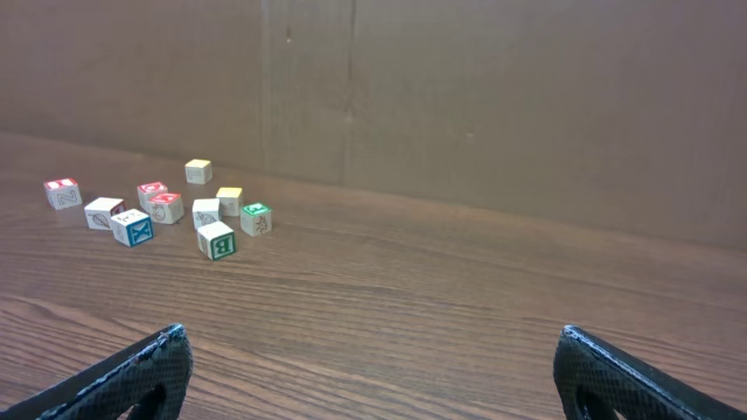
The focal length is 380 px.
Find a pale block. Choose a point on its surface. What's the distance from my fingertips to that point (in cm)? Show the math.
Where the fingertips would meet: at (369, 347), depth ≈ 9.5 cm
Pale block: at (105, 205), depth ≈ 45.5 cm
Forward = object depth − fingertip depth = 45.5 − 9.5 = 36.0 cm
Right of the fingertips ≈ -32.0 cm
Down from the fingertips ≈ -3.8 cm
Total distance = √(forward² + right² + down²) = √(36.0² + (-32.0)² + (-3.8)²) = 48.3 cm
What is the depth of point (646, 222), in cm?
56.7
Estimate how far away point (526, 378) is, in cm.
31.4
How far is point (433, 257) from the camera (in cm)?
47.2
